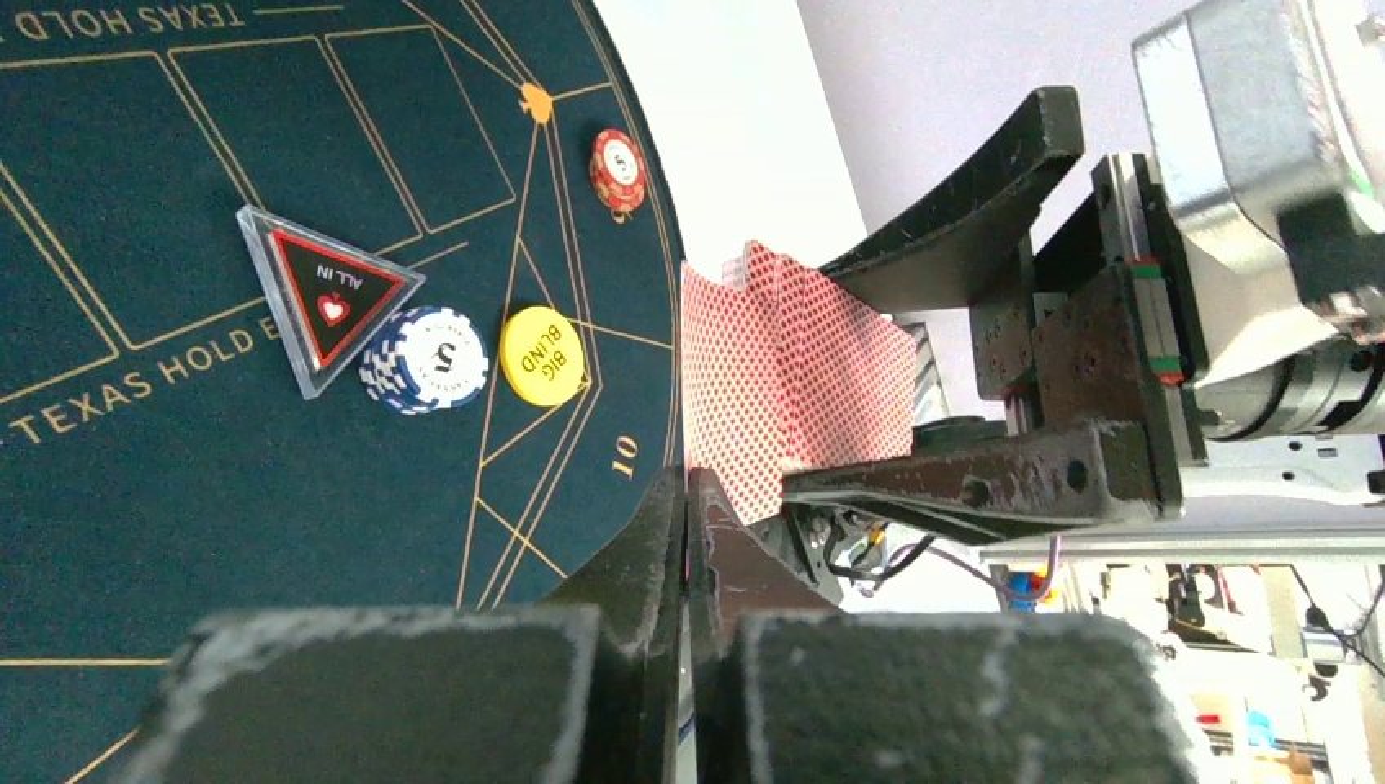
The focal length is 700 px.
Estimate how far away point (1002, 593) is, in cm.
88.4
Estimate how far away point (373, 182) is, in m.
0.299
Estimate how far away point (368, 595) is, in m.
0.272
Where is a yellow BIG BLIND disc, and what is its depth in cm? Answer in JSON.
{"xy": [541, 343], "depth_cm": 35.2}
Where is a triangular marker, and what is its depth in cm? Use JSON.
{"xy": [338, 289], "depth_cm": 27.0}
